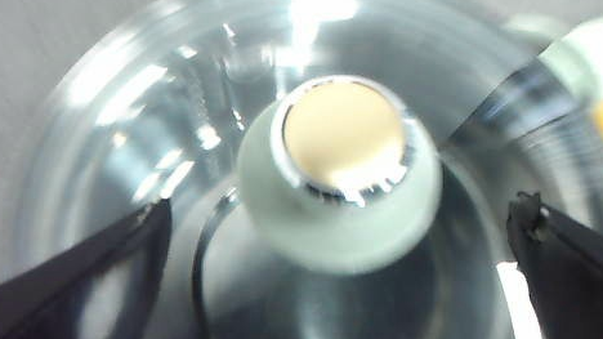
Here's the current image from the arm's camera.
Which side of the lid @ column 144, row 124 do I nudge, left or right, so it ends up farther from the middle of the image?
right
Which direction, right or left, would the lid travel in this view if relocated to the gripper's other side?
right
